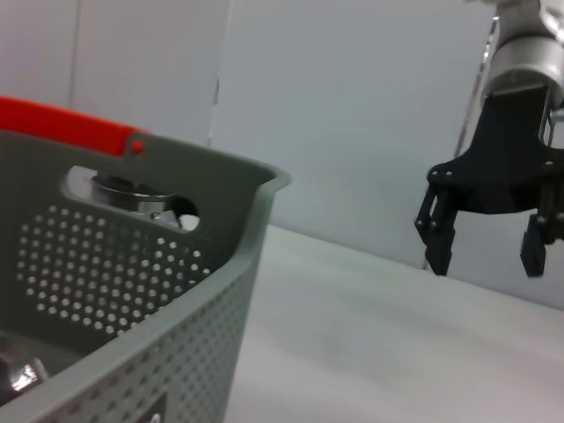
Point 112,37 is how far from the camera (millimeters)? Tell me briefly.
Measured from the camera, point 112,37 is 629 millimetres away.
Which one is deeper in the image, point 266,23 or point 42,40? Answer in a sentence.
Of point 42,40 and point 266,23, the more distant from the viewpoint is point 266,23.
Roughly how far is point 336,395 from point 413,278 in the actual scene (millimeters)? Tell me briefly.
Point 336,395 and point 413,278 are 368 millimetres apart.
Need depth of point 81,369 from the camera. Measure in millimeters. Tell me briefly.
The z-distance from the camera to point 81,369 is 178 millimetres.
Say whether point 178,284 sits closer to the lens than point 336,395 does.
yes
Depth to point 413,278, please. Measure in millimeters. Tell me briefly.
The image puts point 413,278 at a depth of 828 millimetres.
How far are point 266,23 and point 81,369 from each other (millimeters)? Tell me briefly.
Going straight from point 266,23 to point 81,369 covers 793 millimetres.
